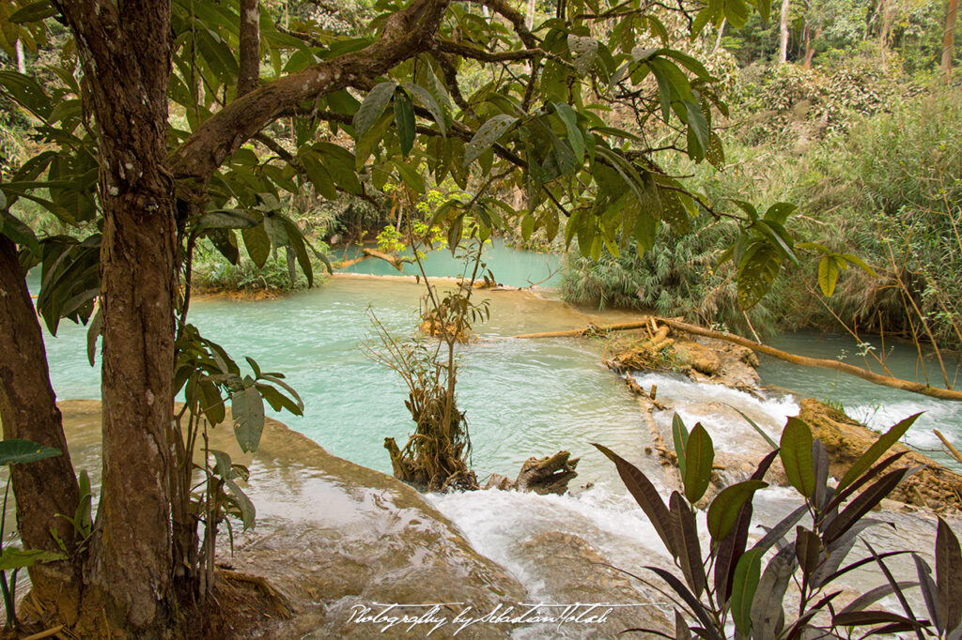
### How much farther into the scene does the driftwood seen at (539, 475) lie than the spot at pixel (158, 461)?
7.6ft

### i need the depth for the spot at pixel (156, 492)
6.6ft

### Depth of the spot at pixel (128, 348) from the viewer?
6.3ft

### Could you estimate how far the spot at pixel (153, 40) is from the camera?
6.2ft

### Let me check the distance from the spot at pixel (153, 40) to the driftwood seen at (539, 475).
11.1ft

